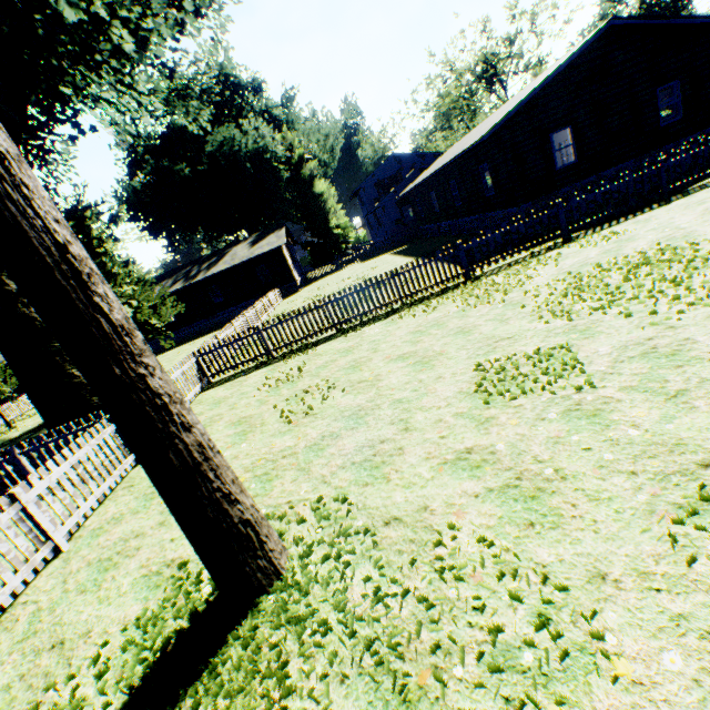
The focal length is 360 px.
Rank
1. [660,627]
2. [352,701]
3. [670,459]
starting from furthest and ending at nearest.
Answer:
[670,459], [352,701], [660,627]

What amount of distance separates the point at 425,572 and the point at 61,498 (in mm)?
6525

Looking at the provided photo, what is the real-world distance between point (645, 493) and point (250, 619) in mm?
3650

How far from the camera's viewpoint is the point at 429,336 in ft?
27.9

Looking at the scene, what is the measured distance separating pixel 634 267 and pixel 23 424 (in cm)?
3206

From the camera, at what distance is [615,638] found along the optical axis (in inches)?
85.6

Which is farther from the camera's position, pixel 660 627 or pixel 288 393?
pixel 288 393

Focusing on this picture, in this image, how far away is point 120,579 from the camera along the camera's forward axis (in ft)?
15.1

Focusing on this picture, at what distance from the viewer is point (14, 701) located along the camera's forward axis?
3496 mm

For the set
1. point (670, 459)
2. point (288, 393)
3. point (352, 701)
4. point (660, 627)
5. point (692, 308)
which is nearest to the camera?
point (660, 627)

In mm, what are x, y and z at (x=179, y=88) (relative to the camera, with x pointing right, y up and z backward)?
(-13420, 20363, -27094)

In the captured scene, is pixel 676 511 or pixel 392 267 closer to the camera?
pixel 676 511

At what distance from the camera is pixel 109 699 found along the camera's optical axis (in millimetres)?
3074

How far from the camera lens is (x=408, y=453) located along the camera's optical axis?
15.4 ft

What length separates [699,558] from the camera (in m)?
2.41

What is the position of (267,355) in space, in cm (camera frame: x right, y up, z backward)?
(-316, -2, -1287)

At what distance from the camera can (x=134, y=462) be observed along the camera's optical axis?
26.5 ft

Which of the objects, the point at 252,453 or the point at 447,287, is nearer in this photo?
the point at 252,453

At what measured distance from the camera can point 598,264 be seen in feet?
27.3

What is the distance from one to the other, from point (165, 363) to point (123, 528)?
64.6ft

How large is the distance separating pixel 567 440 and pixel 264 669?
3555 mm

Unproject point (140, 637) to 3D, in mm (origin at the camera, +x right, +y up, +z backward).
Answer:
(-2193, -2885, -3627)

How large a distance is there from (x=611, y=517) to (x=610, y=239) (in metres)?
9.98
